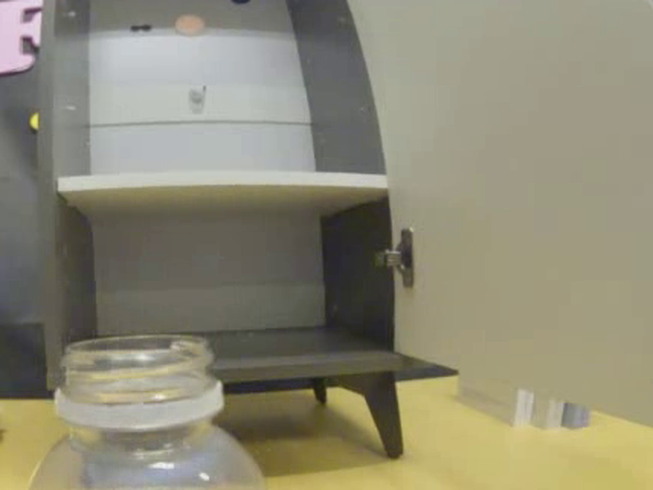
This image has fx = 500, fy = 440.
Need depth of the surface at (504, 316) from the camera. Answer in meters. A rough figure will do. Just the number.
0.37
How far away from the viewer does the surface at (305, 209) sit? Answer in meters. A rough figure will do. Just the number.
0.68
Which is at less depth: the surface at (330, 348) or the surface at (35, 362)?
surface at (330, 348)
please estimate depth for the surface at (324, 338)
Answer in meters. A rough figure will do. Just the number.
0.63
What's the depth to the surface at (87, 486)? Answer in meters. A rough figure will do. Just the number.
0.08
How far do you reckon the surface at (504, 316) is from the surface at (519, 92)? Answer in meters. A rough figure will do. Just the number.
0.19
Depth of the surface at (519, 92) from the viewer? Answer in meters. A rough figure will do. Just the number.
0.34
